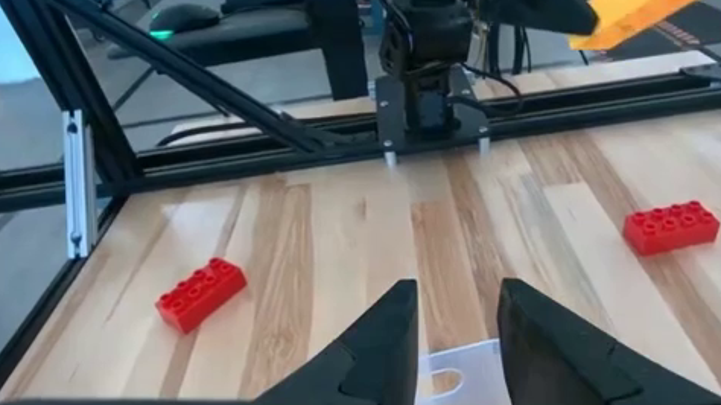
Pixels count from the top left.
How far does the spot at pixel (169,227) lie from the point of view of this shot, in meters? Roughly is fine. I'd estimate 0.53 m.
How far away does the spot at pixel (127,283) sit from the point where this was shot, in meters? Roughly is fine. It's 0.46 m away.
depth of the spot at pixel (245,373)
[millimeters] 354 mm, roughly.
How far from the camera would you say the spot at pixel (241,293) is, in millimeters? 424 mm from the camera.
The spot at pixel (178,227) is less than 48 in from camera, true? Yes
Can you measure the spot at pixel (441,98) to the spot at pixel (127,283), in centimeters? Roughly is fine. Roughly 36 cm.
